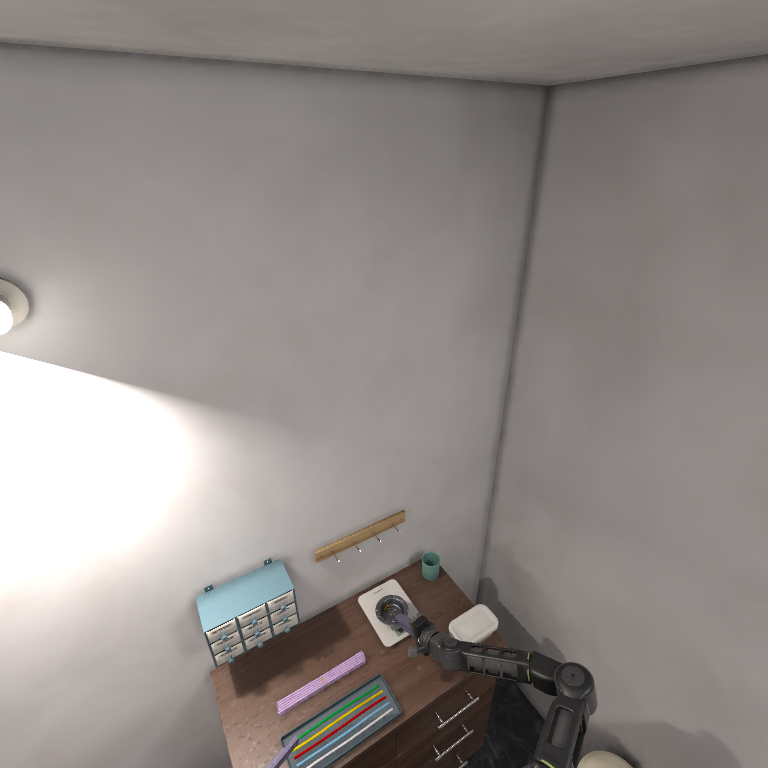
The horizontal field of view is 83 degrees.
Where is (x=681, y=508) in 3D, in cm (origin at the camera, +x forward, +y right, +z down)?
(116.4, 80.2, 33.6)

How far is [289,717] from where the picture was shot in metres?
1.303

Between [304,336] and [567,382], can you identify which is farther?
[567,382]

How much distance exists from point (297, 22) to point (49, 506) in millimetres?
1042

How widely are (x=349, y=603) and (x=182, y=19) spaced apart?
5.534 ft

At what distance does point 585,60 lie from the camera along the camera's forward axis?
83.7 centimetres

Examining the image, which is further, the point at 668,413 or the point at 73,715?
the point at 73,715

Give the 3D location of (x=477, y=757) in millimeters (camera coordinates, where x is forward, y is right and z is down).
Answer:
(1857, 402, 1607)

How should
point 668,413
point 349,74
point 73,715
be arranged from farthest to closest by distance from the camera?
point 73,715 → point 668,413 → point 349,74

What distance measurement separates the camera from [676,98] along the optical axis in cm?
93.8

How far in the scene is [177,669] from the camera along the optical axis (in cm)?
134.4

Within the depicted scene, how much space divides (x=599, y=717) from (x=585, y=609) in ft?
1.557

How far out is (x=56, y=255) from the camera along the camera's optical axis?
0.778 m

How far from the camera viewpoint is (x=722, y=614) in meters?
1.141

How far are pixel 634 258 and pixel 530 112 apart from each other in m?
0.492

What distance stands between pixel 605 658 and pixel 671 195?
152.9 centimetres

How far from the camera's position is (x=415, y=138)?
3.412 feet

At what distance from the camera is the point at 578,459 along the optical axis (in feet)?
4.666

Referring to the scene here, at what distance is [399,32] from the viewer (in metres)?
0.617

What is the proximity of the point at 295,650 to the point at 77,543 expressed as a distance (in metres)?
0.822

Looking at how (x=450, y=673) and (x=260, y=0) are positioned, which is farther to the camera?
(x=450, y=673)

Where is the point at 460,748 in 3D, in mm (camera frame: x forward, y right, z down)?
(1700, 301, 1436)

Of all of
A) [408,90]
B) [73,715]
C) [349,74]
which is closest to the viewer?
[349,74]
